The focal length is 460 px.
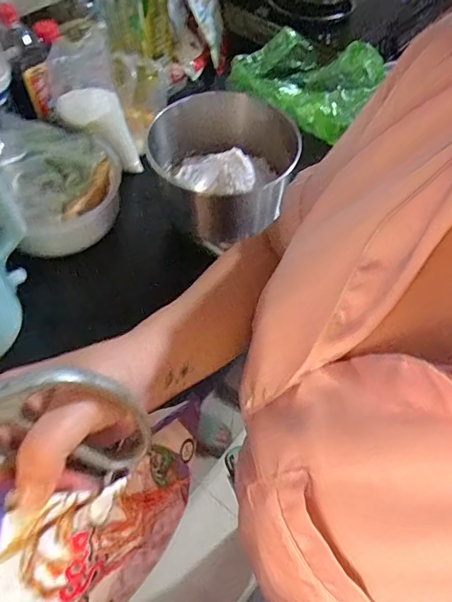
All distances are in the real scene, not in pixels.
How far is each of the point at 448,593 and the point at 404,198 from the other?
7.15 inches

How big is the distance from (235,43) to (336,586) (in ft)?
3.520

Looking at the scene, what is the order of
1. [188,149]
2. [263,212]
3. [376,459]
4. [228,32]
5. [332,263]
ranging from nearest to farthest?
1. [376,459]
2. [332,263]
3. [263,212]
4. [188,149]
5. [228,32]

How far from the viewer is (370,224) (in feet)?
0.855

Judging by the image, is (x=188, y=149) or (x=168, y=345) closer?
(x=168, y=345)

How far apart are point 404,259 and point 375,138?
0.082 m

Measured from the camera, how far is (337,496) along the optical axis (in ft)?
0.743

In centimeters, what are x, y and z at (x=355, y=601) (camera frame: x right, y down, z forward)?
(6.3, 14.6, 22.6)

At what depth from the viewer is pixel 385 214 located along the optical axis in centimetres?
25.3

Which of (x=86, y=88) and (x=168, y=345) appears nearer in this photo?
(x=168, y=345)

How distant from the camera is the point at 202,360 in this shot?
33.5 centimetres

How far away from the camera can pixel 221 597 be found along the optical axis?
117.4 centimetres

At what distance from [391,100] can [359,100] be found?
622 millimetres

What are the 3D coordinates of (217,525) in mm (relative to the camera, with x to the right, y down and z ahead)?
(-22, 602, 1248)

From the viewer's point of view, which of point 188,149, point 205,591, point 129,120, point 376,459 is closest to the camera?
point 376,459

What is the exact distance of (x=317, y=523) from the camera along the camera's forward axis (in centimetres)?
23.0

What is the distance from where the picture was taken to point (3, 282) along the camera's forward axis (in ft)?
2.112

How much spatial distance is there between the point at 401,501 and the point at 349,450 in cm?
3.3

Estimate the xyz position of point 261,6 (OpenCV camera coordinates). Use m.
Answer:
(0.079, -0.662, 1.042)

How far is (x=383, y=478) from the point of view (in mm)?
213

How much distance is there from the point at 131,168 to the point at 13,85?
219 millimetres

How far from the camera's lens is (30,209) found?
0.634 meters

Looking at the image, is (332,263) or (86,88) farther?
(86,88)
